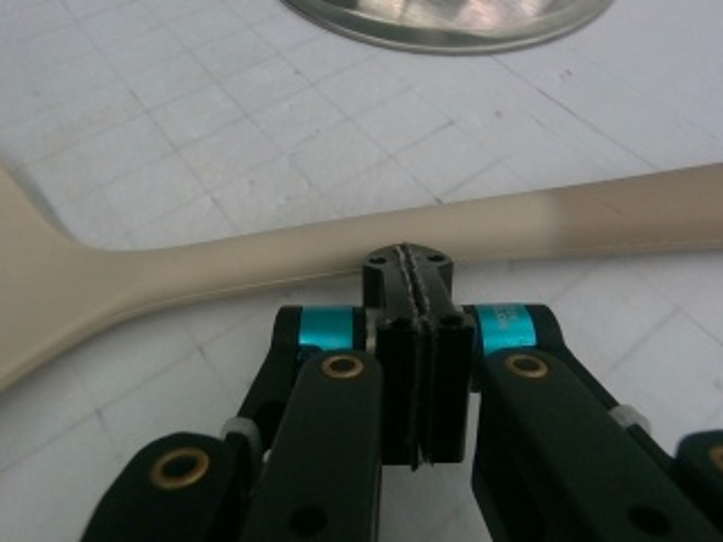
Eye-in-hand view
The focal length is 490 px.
Compare the depth of the spot at (373, 62) and the spot at (385, 493). Which is farther?
Options: the spot at (373, 62) | the spot at (385, 493)
the spot at (373, 62)

Estimate the distance from the camera to the spot at (649, 269).
Options: 0.01 meters | 0.12 meters | 0.06 meters | 0.03 meters
0.12 meters

Guess how far the spot at (186, 199) is from the lens.
Options: 0.13 meters | 0.23 meters | 0.07 meters | 0.04 meters
0.13 meters

The spot at (394, 484) or the spot at (428, 351), which one's closer?
Options: the spot at (428, 351) | the spot at (394, 484)
the spot at (428, 351)

Compute the depth of the spot at (482, 111) in camera coordinates.
Options: 0.10 meters | 0.15 meters
0.15 meters

The spot at (373, 62) is how far from the spot at (186, 199)?
Options: 0.04 meters | 0.08 meters
0.08 meters

